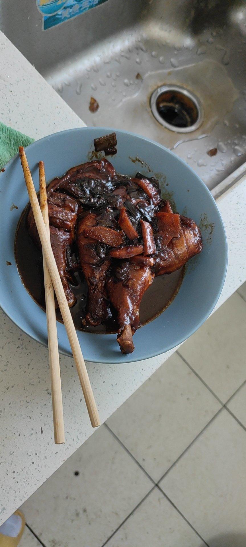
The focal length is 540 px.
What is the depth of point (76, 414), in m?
0.485
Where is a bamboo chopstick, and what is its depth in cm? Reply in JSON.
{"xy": [52, 325], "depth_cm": 43.1}
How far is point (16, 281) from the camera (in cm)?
45.9
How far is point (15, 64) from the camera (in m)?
0.537
